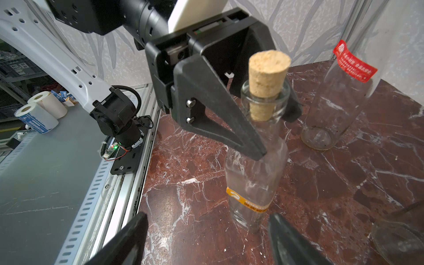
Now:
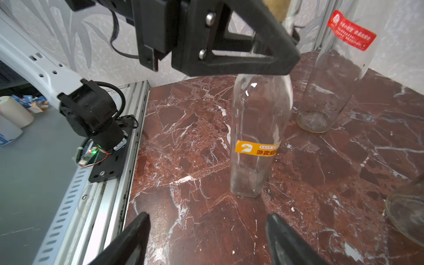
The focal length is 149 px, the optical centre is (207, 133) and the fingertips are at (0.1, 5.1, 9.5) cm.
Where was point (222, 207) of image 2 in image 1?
[219, 210]
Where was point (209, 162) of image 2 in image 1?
[212, 167]
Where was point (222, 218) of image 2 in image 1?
[219, 220]
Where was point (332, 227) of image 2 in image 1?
[316, 241]
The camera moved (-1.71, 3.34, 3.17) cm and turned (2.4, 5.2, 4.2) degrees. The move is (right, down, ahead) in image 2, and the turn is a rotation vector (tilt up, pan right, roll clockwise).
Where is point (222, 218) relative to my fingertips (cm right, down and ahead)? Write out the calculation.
In image 1: (219, 220)
Lens distortion: small, but non-square pixels can throw off triangulation
Depth ≈ 24.9 cm
Right of the camera ≈ 2.6 cm
Down from the camera ≈ 13.2 cm
From the fingertips = (right, down, depth) − fingertips = (2.6, 13.2, 24.9) − (0.1, 5.1, 9.5) = (2.5, 8.1, 15.4) cm
Between the fingers? no
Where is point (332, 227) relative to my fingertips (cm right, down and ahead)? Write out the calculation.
In image 1: (316, 241)
Lens distortion: small, but non-square pixels can throw off triangulation
Depth ≈ 22.0 cm
Right of the camera ≈ 18.6 cm
Down from the camera ≈ 13.0 cm
From the fingertips = (right, down, depth) − fingertips = (18.6, 13.0, 22.0) − (0.1, 5.1, 9.5) = (18.5, 7.9, 12.5) cm
Between the fingers? no
